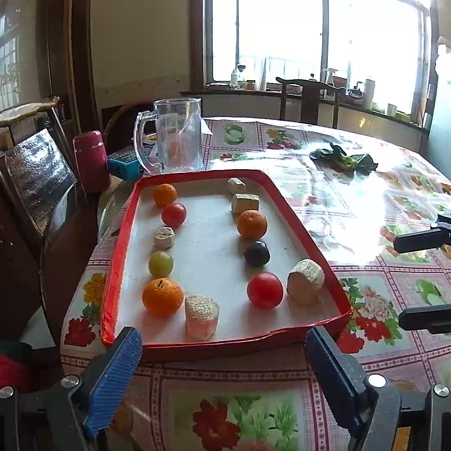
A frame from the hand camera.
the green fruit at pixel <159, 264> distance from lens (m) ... 0.239
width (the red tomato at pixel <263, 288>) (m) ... 0.030
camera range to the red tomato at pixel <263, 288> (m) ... 0.210
